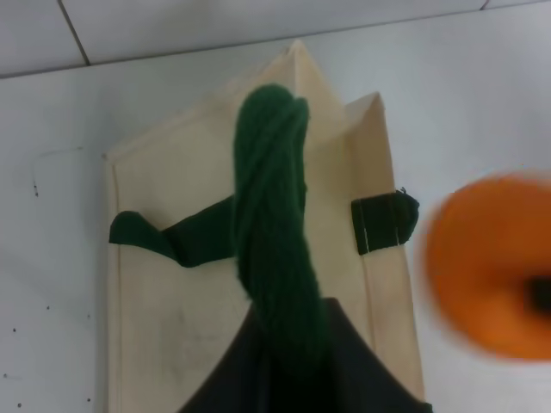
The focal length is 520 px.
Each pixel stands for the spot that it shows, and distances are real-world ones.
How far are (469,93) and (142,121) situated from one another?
31.0cm

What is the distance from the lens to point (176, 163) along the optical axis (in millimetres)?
427

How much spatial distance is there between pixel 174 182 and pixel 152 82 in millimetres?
108

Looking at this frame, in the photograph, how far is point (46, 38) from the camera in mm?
428

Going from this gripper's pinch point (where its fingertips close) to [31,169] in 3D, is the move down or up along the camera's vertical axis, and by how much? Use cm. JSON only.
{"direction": "up", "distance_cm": 6.4}

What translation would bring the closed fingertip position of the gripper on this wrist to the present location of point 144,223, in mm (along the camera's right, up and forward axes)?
(-109, 20, 282)

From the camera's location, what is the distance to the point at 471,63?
516 millimetres

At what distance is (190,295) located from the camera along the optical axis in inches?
16.04

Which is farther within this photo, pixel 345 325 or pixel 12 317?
pixel 12 317

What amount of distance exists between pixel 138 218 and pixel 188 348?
0.354 feet

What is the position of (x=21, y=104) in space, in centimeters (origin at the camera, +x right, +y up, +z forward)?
(-22.2, 9.1, 45.4)

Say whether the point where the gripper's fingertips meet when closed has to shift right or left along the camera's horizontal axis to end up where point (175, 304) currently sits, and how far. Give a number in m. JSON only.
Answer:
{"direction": "left", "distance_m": 0.086}

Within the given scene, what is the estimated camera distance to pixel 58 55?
0.452m

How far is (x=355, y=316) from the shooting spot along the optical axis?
0.418 metres

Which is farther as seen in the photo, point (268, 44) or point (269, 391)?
point (268, 44)

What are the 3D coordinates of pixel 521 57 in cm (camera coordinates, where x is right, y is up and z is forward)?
(24.0, 15.2, 52.4)

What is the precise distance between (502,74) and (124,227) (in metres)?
0.386

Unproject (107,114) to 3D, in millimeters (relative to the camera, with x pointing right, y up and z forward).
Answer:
(-151, 84, 460)

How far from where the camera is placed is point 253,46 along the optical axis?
49.1 centimetres

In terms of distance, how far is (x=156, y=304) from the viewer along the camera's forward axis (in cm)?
41.6

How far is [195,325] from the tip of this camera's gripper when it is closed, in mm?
294

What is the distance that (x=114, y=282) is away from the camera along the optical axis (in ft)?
1.408

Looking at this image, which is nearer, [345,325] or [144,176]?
[345,325]

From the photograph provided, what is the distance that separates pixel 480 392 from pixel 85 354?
1.069ft

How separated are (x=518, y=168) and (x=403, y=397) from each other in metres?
0.470
